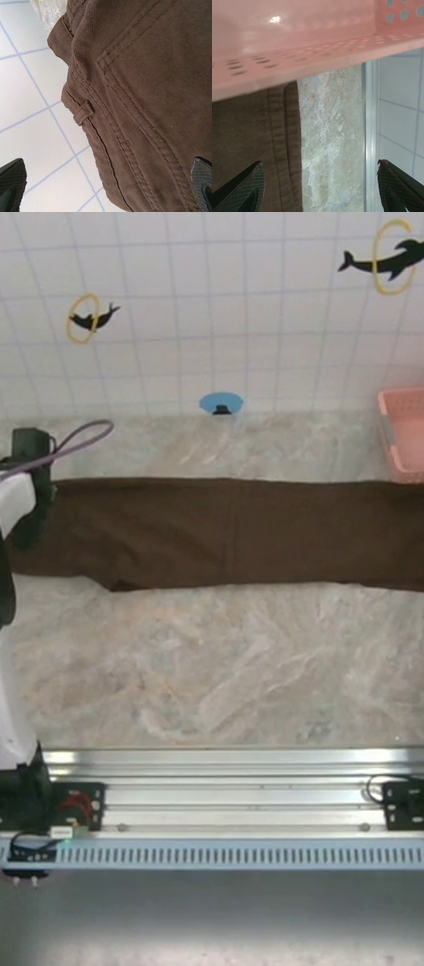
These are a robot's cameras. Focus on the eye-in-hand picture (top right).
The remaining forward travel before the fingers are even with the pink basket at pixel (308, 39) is 10 centimeters.
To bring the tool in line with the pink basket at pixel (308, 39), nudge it left.
